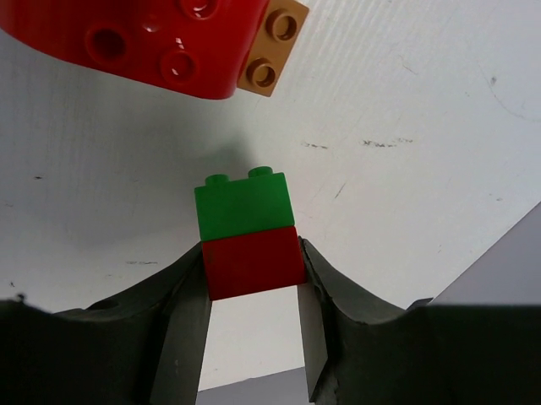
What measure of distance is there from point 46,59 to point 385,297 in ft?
1.039

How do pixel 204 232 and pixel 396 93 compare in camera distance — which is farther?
pixel 396 93

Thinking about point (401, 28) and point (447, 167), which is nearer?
point (401, 28)

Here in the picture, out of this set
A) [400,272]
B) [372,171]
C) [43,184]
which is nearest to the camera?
[43,184]

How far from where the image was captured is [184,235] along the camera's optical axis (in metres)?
0.167

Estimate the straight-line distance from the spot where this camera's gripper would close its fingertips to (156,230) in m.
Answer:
0.049

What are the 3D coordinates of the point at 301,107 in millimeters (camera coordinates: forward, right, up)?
(140, 13, 42)

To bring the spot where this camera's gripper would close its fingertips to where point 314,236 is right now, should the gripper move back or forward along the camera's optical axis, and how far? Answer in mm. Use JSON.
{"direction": "forward", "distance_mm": 59}

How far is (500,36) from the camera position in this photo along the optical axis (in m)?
0.151

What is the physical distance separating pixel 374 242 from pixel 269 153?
0.127m

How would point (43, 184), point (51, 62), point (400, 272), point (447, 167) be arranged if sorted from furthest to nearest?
point (400, 272) → point (447, 167) → point (43, 184) → point (51, 62)

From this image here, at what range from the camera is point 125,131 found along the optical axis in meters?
0.120

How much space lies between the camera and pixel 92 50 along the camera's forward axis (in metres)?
0.072

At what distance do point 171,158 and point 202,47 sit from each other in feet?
0.200

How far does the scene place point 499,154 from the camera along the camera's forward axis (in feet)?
0.722

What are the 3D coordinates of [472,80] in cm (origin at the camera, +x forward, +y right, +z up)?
(16.5, 10.2, 6.4)

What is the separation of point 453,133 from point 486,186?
0.083 meters

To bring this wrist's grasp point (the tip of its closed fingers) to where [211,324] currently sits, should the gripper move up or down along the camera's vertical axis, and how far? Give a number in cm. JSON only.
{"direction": "down", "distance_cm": 6.8}

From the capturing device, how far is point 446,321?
3.3cm

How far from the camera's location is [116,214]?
5.66 inches

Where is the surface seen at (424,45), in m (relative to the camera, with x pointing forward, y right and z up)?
(0.140, 0.066, 0.070)

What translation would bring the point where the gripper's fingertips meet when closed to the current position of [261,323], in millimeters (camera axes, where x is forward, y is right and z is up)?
(116, -1, -77)

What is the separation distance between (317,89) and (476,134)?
0.391 ft

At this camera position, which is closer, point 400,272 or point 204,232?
point 204,232

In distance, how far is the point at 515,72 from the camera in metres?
0.172

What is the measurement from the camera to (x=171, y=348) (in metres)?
0.077

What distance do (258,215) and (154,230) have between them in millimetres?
71
